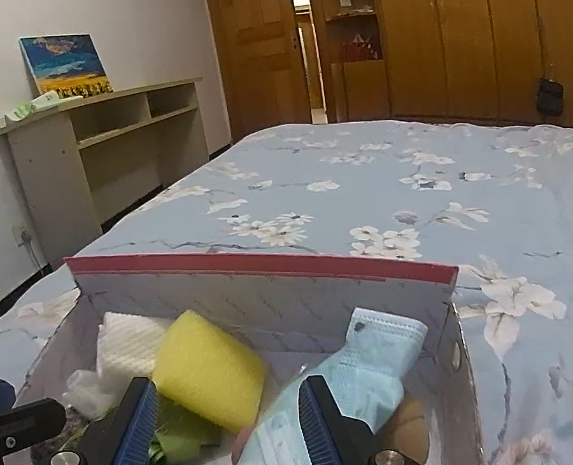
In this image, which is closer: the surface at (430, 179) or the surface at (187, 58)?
the surface at (430, 179)
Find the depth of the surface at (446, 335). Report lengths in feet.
about 0.7 feet
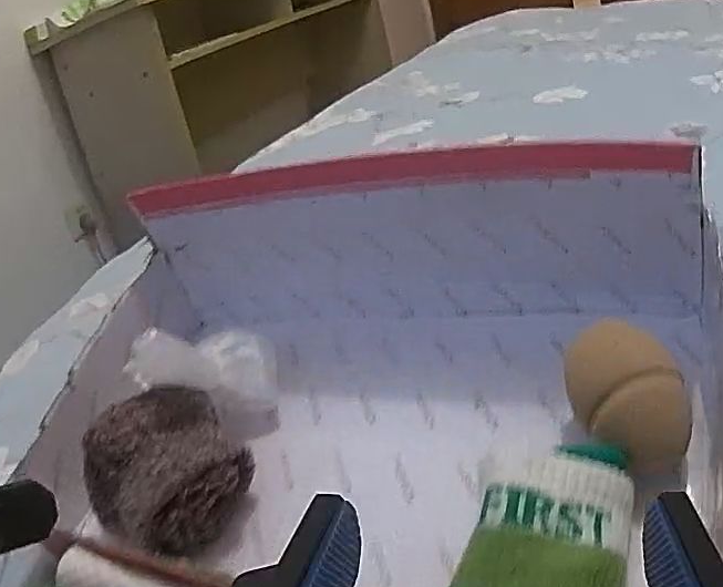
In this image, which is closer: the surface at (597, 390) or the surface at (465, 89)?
the surface at (597, 390)
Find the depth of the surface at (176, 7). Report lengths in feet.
about 5.3 feet
